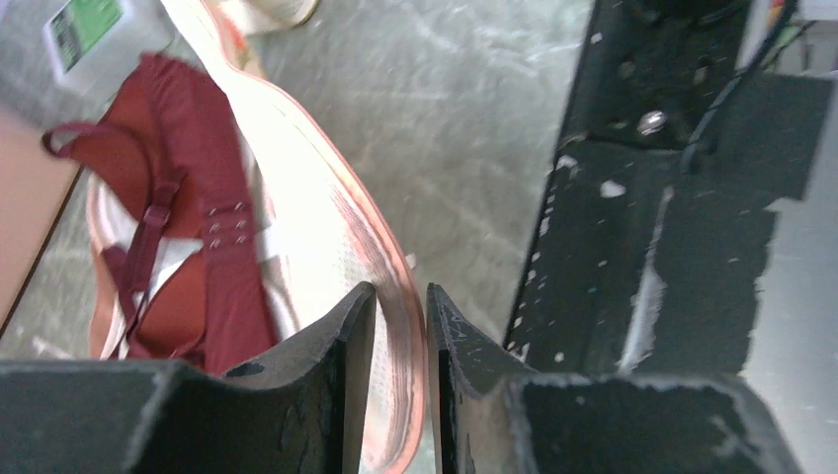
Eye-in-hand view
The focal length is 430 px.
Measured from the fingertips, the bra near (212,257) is 20.0 cm away.
